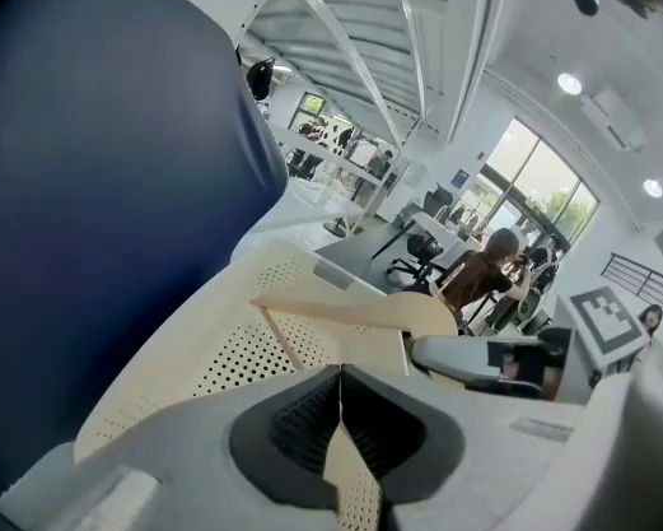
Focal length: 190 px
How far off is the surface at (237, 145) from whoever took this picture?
The surface at (237, 145) sits about 8.6 inches away.
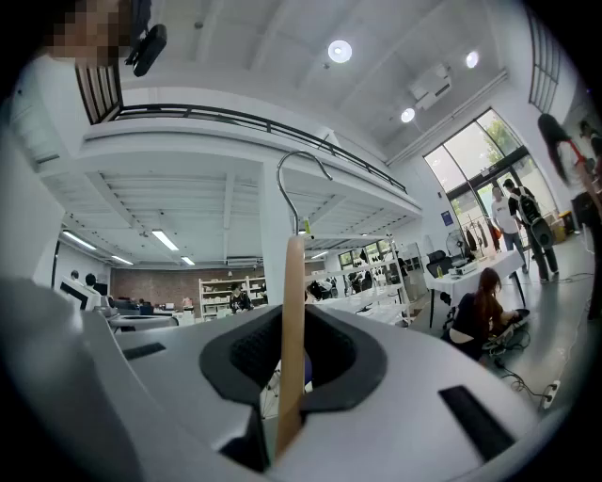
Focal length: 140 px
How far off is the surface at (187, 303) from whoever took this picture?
The surface at (187, 303) sits about 170.1 inches away.
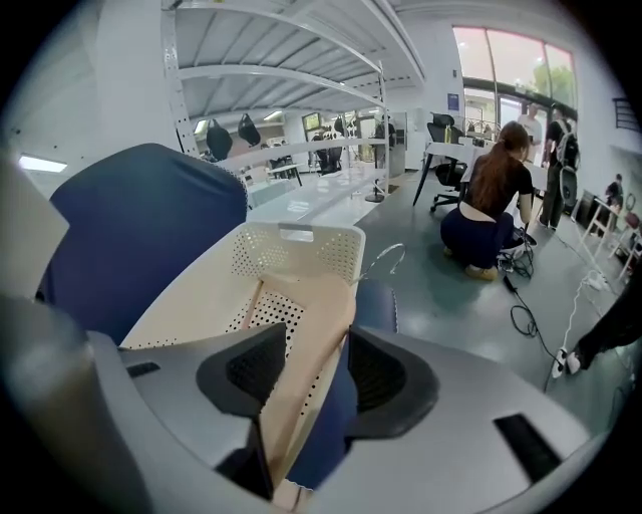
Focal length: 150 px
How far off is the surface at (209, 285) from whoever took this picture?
The surface at (209, 285) sits about 9.1 inches away.
